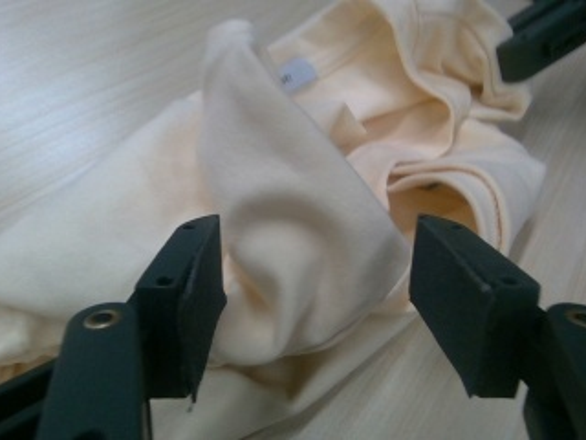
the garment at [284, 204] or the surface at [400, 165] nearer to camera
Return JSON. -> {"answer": "garment at [284, 204]"}
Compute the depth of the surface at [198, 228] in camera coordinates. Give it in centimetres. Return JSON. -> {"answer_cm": 9.4}
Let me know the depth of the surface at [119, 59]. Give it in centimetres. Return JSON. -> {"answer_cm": 25.9}
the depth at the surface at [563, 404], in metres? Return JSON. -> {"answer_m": 0.063}
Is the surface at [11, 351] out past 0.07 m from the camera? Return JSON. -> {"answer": true}
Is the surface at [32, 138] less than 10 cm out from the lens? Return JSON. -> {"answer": false}
